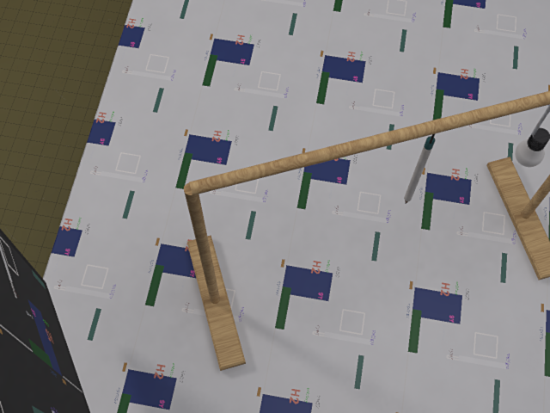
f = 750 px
The camera sees the spot at pixel column 218, row 33 at a depth of 104.1 centimeters.
With the spot at pixel column 481, row 116 set to zero depth, the spot at pixel column 187, row 66 sits at 39.2 centimeters.
Depth-wise, of the pen at pixel column 418, row 169 and the spot at pixel column 31, row 49, the nearer is the pen at pixel column 418, row 169.
